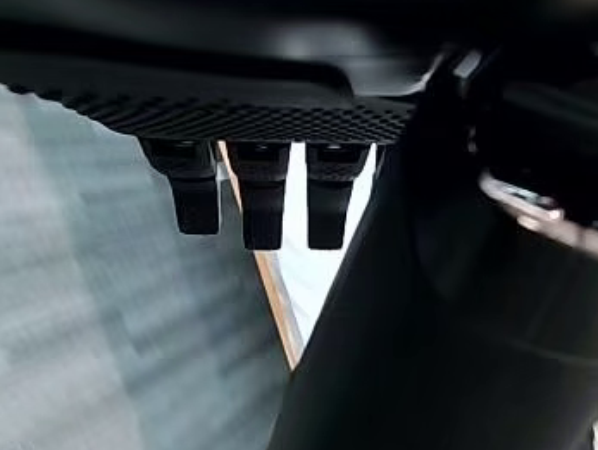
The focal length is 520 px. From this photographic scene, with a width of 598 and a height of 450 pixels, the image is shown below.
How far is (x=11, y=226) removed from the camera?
76.0 cm

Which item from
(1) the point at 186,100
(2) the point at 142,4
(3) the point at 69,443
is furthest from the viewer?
(3) the point at 69,443

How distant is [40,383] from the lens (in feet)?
2.421

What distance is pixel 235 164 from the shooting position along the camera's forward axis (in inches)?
5.97

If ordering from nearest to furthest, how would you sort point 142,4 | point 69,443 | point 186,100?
point 142,4 → point 186,100 → point 69,443

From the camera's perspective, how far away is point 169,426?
914 mm

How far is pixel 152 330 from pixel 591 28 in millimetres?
948

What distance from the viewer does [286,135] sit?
0.299 feet

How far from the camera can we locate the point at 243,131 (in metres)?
0.089

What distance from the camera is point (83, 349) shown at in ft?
2.649

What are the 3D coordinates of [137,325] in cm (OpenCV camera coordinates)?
(-28.1, 17.4, 90.7)

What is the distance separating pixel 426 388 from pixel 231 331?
108.9 cm

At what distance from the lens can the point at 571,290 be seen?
2.16 inches

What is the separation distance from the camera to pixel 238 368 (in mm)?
1105

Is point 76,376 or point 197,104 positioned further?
point 76,376

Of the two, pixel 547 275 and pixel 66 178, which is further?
pixel 66 178

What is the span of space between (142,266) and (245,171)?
2.759 ft

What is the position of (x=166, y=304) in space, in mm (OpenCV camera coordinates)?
(-248, 149, 977)

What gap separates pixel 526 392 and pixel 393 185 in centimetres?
2.8

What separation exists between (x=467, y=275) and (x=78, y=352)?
846 millimetres

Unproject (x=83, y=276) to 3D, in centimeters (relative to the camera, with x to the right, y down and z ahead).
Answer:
(-34.4, 8.3, 83.9)

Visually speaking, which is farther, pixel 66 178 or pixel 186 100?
pixel 66 178

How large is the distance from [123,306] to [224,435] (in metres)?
0.342
